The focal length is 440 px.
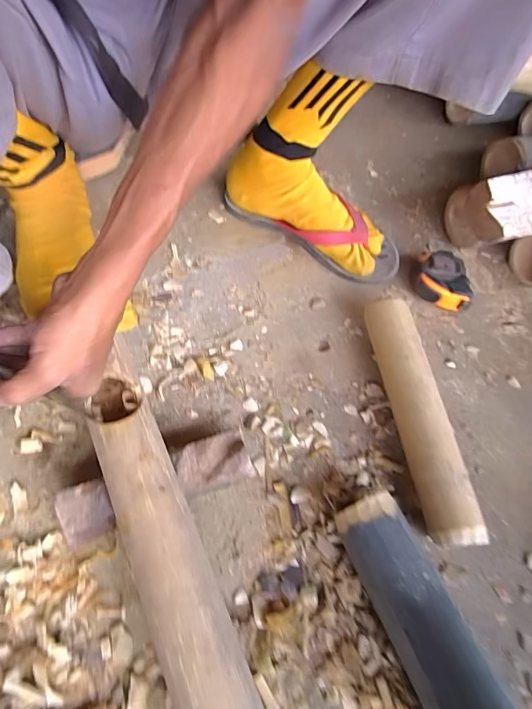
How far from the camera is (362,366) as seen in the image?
1.620 ft

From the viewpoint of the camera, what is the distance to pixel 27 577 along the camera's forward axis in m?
0.340

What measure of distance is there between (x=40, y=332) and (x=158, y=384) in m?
0.186

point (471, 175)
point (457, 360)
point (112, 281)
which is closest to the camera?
point (112, 281)

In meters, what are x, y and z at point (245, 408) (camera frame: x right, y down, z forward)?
(-0.022, 0.056, 0.450)

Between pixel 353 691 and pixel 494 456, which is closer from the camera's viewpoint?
pixel 353 691

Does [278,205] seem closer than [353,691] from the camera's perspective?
No

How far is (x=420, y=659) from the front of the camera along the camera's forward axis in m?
0.313

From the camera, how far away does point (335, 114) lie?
0.466 m

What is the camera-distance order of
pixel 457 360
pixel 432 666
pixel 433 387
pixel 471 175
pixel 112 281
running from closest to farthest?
pixel 112 281, pixel 432 666, pixel 433 387, pixel 457 360, pixel 471 175

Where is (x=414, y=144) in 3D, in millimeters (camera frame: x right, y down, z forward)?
(226, -322, 712)

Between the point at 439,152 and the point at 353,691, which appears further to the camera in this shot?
the point at 439,152

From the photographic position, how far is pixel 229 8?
283 mm

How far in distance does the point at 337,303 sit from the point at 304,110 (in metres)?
0.207

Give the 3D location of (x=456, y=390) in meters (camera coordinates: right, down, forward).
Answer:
(0.202, 0.040, 0.488)

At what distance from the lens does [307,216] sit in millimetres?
534

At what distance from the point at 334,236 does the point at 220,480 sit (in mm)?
320

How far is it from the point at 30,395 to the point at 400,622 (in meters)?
0.307

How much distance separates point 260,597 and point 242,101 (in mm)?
373

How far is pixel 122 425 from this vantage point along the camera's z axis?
1.128 ft

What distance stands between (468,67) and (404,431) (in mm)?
319

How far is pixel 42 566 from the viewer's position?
34.7cm

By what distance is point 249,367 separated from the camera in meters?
0.475
